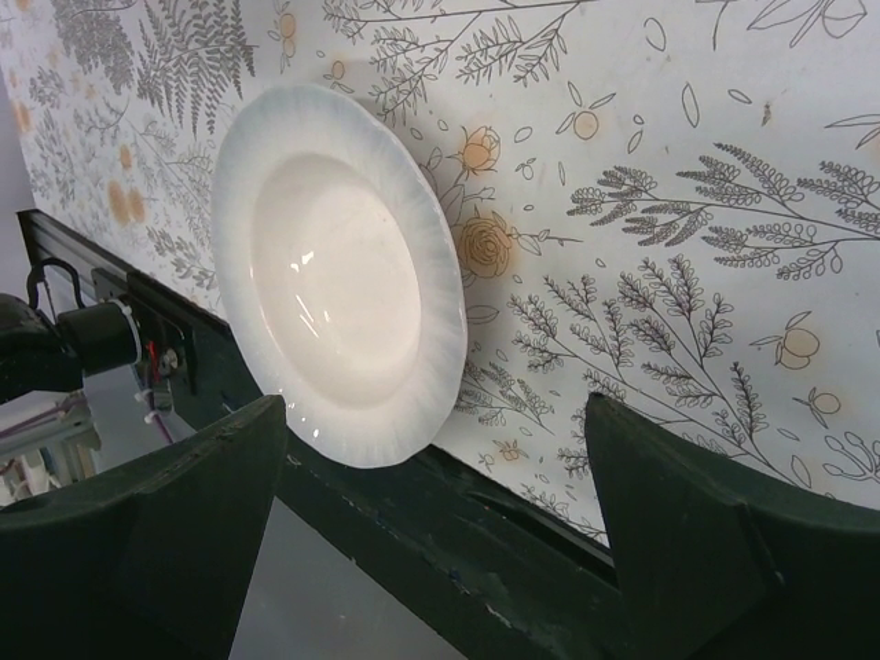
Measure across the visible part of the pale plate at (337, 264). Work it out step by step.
Physical size: about 17.2 cm
Edges: (301, 86), (376, 465)
Apparent size = sqrt((376 - 301)^2 + (465 - 86)^2) = 386 px
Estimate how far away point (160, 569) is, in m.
0.082
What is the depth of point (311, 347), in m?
0.303
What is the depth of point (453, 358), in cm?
21.3
